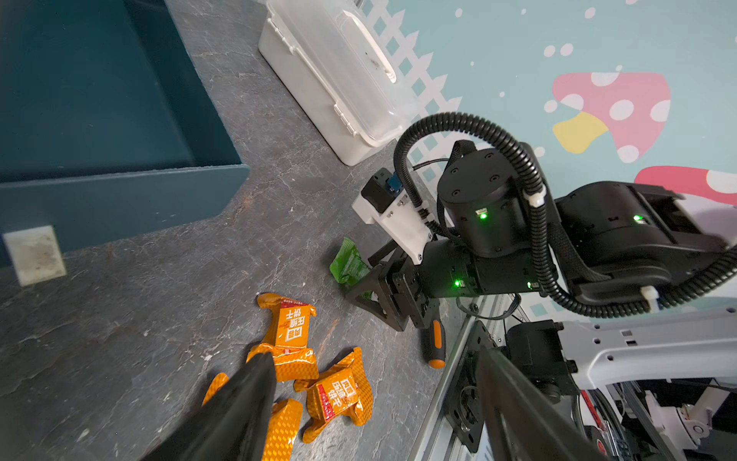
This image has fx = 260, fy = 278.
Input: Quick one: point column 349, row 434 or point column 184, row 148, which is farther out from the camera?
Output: point column 349, row 434
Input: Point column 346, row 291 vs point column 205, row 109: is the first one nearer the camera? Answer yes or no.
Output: No
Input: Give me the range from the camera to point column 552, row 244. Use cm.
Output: 18
